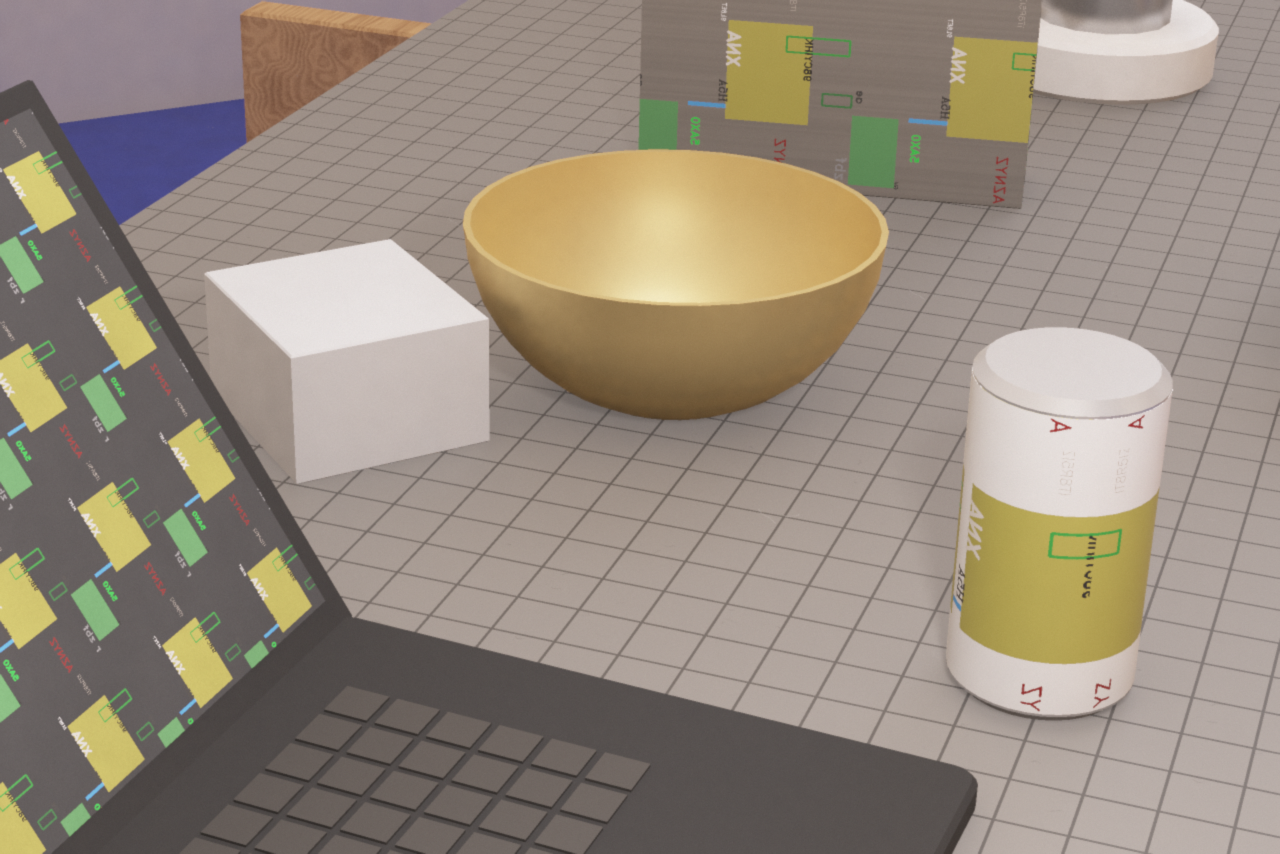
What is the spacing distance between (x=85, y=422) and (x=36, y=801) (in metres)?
0.132

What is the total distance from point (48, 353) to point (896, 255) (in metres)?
0.536

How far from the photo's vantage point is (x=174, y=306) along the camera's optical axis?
44.79 inches

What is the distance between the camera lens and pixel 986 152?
1.266 m

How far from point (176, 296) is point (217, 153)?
2.623m

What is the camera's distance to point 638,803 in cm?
76.6

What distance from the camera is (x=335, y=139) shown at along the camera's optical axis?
1.350 m

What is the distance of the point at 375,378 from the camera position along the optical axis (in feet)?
3.206

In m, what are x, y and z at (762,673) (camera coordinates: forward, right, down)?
(0.859, 0.043, 0.087)

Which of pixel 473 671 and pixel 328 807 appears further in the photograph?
pixel 473 671

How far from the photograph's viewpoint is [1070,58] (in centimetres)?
142.5

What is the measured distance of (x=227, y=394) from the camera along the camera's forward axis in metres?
1.034

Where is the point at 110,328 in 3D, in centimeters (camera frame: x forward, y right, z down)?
(81.6, -17.8, -3.3)

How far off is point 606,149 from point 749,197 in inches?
9.45

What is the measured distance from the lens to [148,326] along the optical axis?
0.831 m

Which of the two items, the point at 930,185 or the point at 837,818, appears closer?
the point at 837,818

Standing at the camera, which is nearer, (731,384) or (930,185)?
(731,384)
